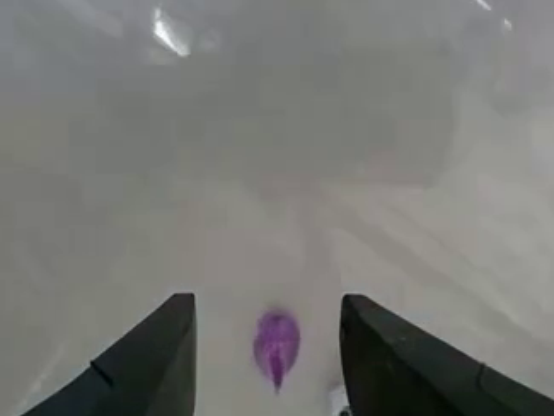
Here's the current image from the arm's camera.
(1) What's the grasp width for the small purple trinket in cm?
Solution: around 1.5 centimeters
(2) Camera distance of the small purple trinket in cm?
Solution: around 18.0 centimeters
